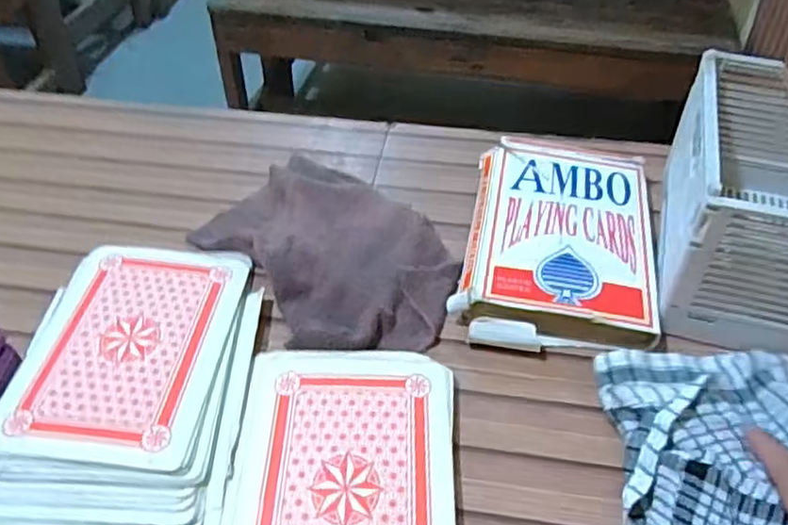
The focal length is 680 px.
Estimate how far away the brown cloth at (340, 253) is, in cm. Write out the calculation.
Endpoints: (269, 167), (436, 343)
Actual span ≈ 19.2 cm
Apparent span = √((436 − 269)² + (343 − 167)²) = 243 px
Distance = focal length × actual span ÷ apparent span = 680 × 19.2 ÷ 243 = 53.7 cm
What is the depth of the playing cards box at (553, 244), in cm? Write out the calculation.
Endpoints: (446, 303), (658, 302)
Actual span ≈ 16.9 cm
Apparent span = √((658 − 446)² + (303 − 302)²) = 212 px
Distance = focal length × actual span ÷ apparent span = 680 × 16.9 ÷ 212 = 54.2 cm
